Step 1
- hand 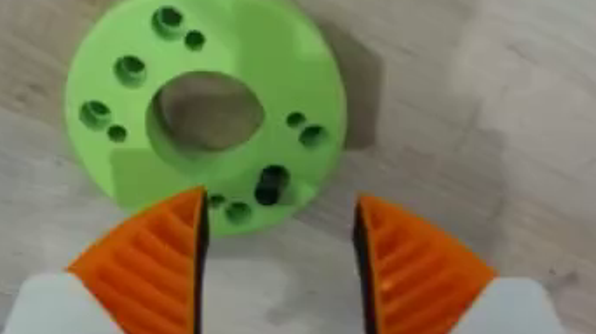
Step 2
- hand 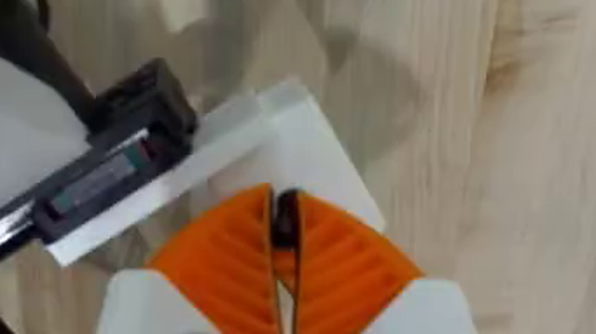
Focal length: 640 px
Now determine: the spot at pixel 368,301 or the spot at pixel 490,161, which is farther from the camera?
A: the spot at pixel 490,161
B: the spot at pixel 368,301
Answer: A
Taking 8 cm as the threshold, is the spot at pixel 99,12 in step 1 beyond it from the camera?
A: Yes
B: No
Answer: A
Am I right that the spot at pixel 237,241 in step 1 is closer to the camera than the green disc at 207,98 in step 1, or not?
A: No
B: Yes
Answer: A
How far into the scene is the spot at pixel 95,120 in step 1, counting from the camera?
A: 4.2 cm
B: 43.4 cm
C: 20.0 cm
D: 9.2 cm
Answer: C
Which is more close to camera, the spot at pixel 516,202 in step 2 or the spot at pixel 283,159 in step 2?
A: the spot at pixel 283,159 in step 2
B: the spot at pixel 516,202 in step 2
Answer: A
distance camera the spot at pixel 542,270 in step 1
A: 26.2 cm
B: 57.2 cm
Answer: A
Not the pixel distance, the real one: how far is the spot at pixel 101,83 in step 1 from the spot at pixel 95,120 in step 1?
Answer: 1.5 cm
